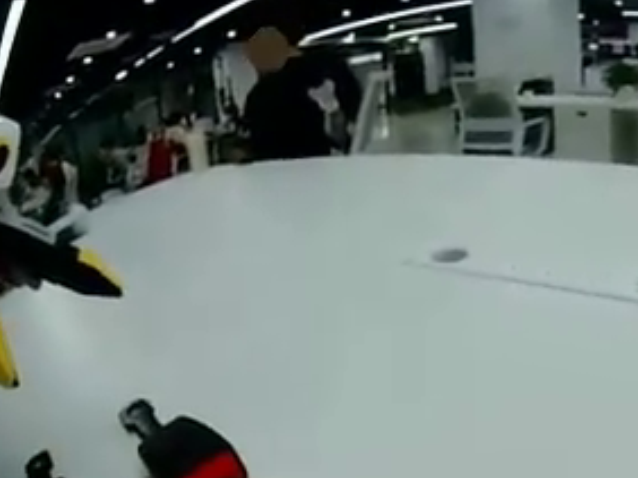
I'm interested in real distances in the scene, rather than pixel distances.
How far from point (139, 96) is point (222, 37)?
132.8 cm

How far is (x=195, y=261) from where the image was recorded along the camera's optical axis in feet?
2.51

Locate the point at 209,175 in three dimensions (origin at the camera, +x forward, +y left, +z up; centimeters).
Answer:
(182.8, 43.4, 25.0)

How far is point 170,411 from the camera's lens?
372 millimetres

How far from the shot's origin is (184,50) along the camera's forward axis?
19.207 feet

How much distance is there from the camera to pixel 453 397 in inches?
11.94

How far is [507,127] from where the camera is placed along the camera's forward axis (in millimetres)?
2873

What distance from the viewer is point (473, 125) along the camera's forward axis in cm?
304.8

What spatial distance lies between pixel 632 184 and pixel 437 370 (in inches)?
26.74

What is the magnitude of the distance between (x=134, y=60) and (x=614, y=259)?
6.63 m

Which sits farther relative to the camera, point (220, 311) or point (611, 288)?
point (220, 311)

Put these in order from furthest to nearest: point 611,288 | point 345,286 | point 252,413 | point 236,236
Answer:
point 236,236 > point 345,286 > point 611,288 > point 252,413

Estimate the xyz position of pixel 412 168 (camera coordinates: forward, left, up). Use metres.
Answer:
(1.171, -0.226, 0.176)

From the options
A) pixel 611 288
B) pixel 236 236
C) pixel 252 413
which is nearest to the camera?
pixel 252 413

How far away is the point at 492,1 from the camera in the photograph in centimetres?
450.5

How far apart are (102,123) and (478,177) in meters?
6.25

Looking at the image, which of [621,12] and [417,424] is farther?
[621,12]

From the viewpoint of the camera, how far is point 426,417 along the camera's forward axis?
0.29 m

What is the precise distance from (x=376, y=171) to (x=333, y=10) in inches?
196.72

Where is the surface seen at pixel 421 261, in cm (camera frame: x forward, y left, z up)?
(55.8, -12.2, -2.6)

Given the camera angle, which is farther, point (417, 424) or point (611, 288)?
point (611, 288)

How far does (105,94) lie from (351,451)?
680.2 cm

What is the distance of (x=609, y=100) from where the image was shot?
242.0 cm
